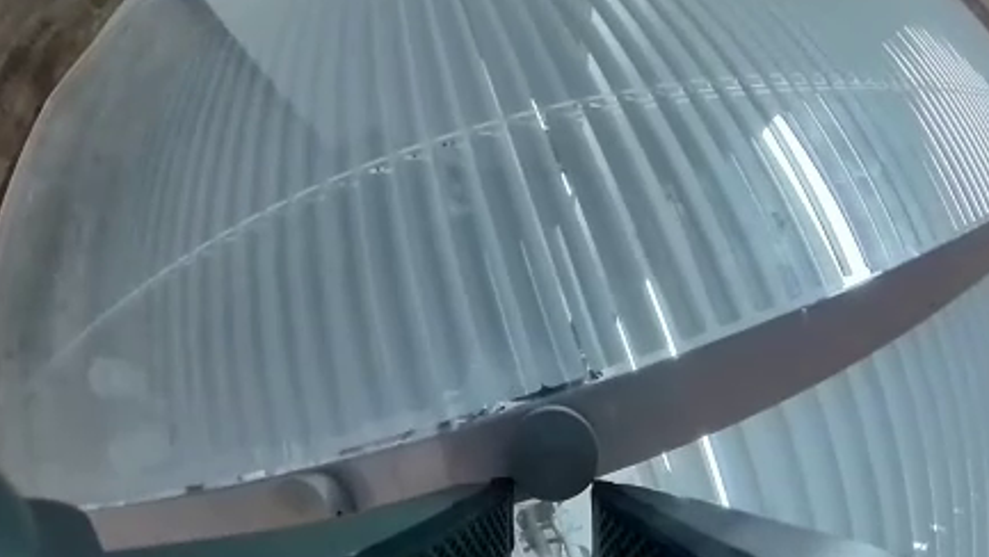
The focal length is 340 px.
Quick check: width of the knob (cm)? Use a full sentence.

The span of the knob from edge to edge is 2.9 cm.

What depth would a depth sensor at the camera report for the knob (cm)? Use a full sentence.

From the viewpoint of this photo, the knob is 10.4 cm away.

